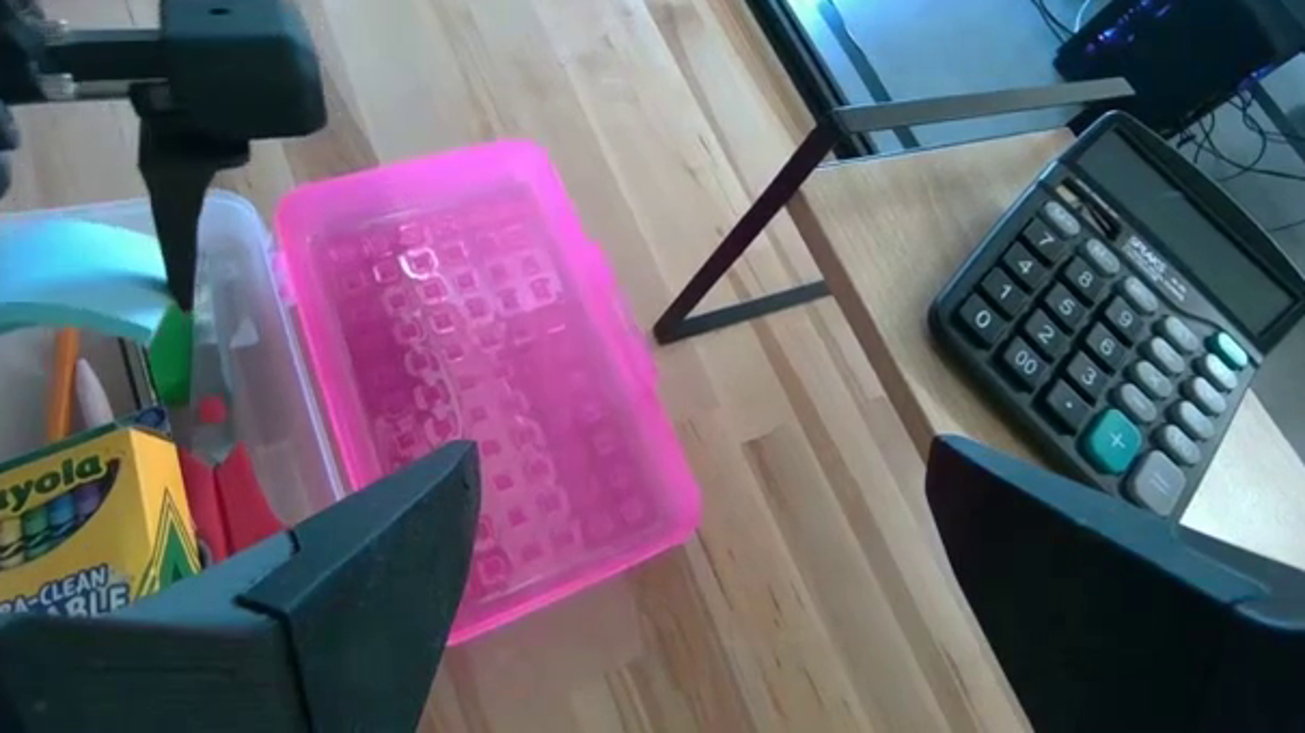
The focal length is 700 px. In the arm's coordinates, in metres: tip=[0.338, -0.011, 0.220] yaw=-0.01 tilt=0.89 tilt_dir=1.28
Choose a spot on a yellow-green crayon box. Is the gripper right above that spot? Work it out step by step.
Yellow-green crayon box: at (65, 520)
Where the gripper would land: (498, 623)
Error right in the picture ≈ -0.149 m
Error up in the picture ≈ 0.020 m
Picture right, in the arm's axes = (cos(yaw), sin(yaw)) = (cos(-0.01), sin(-0.01)) = (1.000, -0.010)
Picture up, in the arm's axes = (-sin(yaw), cos(yaw)) = (0.010, 1.000)
Move = error right * picture right + error up * picture up = -0.149 * (1.000, -0.010) + 0.020 * (0.010, 1.000) = (-0.149, 0.021) m
New position = tip + move = (0.338, -0.011) + (-0.149, 0.021) = (0.189, 0.010) m
Length of the move = sqrt((-0.149)^2 + 0.021^2) = 0.150 m
Lined up (within 0.02 m)? 0.150 >= 0.02, so no
